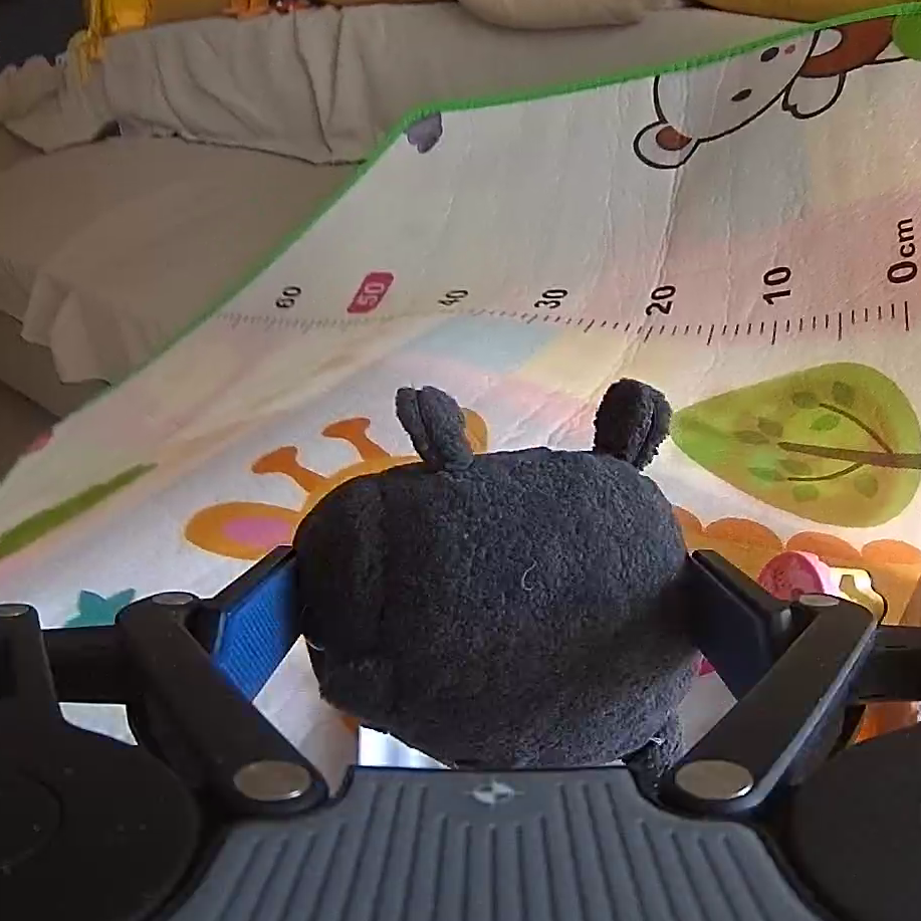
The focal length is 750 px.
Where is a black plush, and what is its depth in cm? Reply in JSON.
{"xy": [491, 609], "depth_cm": 10.8}
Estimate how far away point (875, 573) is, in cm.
32.5
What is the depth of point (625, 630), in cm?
11.0
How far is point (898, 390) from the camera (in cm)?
41.5
